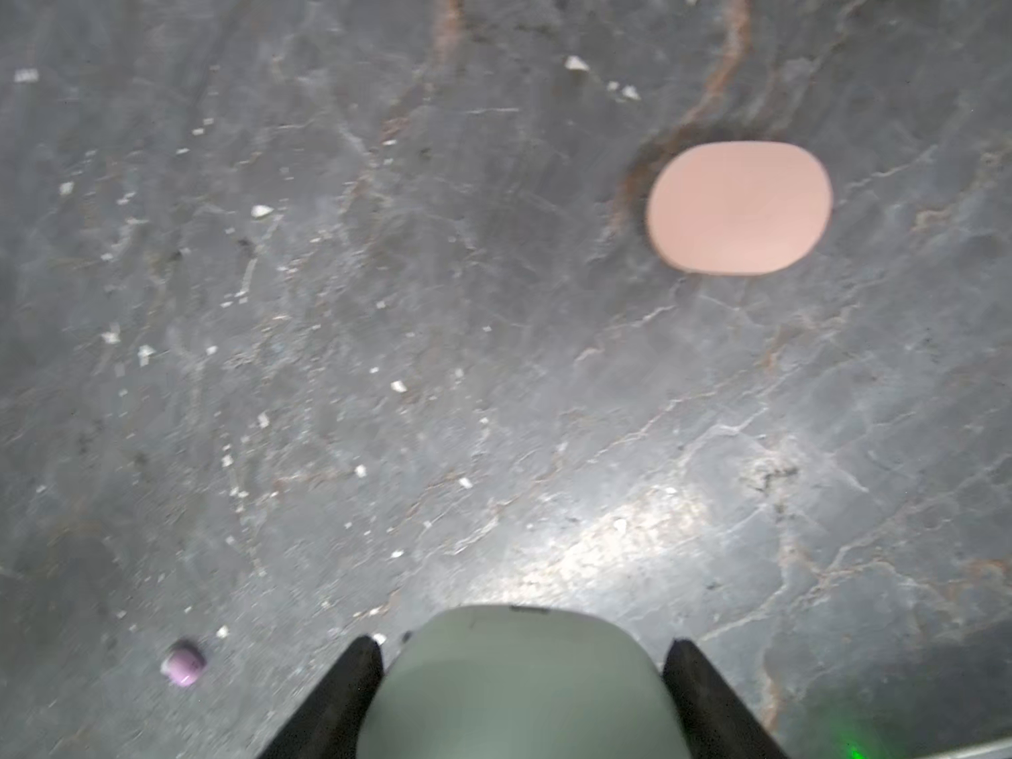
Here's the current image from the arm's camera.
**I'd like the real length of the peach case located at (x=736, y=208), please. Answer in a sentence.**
At its longest, the peach case located at (x=736, y=208) measures roughly 61 millimeters.

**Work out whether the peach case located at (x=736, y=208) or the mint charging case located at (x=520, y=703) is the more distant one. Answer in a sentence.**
Checking the peach case located at (x=736, y=208) against the mint charging case located at (x=520, y=703), the farther from the camera turns out to be the peach case.

